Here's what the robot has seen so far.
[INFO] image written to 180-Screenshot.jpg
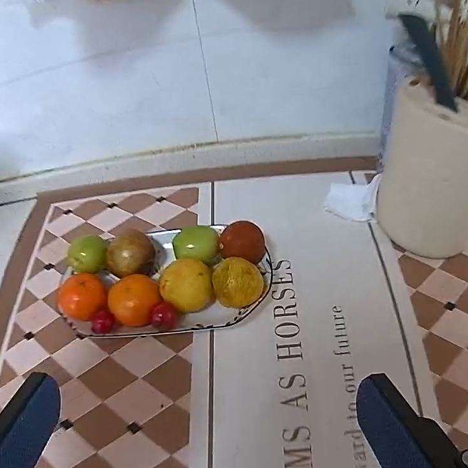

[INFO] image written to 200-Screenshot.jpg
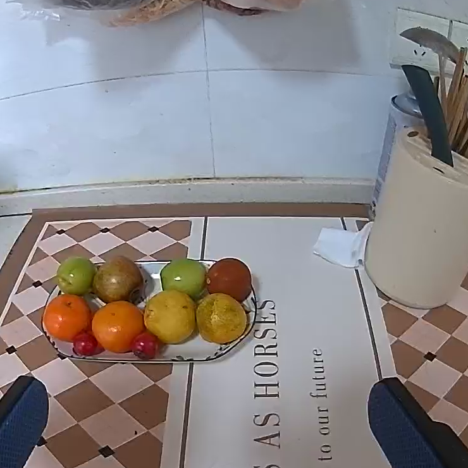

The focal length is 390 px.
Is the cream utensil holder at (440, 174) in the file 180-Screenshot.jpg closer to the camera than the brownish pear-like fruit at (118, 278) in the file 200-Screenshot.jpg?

yep

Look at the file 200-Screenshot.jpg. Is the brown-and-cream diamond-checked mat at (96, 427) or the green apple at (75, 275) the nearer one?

the brown-and-cream diamond-checked mat

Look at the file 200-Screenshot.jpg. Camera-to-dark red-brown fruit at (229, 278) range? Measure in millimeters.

approximately 461 mm

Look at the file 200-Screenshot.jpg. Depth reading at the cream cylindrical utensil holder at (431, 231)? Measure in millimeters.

approximately 400 mm

